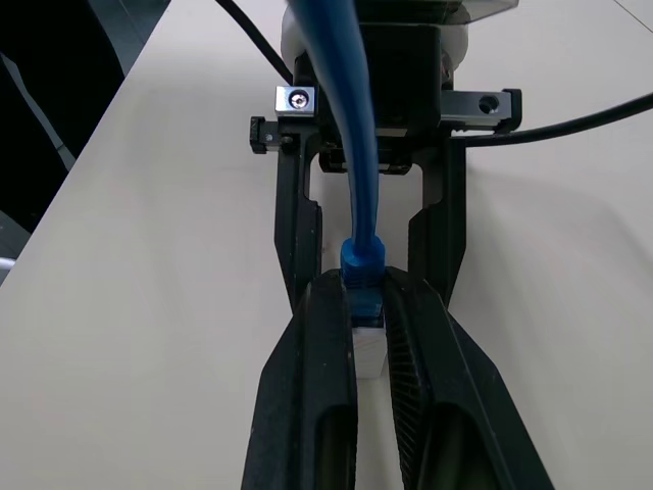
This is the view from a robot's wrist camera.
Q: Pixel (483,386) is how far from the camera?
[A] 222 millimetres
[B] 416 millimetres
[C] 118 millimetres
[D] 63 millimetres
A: [D] 63 millimetres
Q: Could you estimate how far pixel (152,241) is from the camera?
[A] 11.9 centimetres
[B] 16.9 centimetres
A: [B] 16.9 centimetres
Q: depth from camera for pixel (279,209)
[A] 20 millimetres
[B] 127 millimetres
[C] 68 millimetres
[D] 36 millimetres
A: [B] 127 millimetres
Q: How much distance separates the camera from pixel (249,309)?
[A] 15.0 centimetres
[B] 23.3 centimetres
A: [A] 15.0 centimetres
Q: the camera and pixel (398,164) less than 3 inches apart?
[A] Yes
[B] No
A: [B] No
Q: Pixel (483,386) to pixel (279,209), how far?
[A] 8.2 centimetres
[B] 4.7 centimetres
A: [A] 8.2 centimetres
